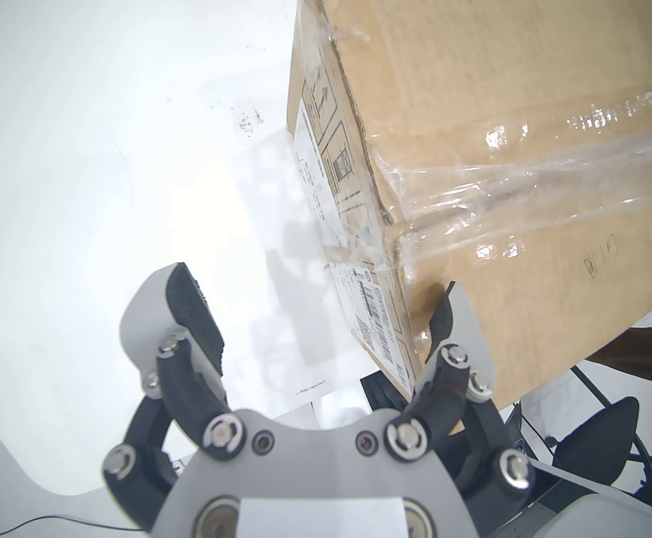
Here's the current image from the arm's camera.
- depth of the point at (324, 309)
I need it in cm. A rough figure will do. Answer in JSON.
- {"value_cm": 28}
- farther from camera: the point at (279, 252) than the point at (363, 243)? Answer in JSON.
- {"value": true}
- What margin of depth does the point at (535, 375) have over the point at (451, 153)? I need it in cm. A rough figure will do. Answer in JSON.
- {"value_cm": 3}
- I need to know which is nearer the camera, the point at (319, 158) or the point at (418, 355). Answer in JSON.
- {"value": "point at (418, 355)"}
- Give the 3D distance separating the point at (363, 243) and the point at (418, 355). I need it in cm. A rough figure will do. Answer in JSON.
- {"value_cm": 7}
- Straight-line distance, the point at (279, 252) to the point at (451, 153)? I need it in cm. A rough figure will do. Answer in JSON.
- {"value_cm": 19}
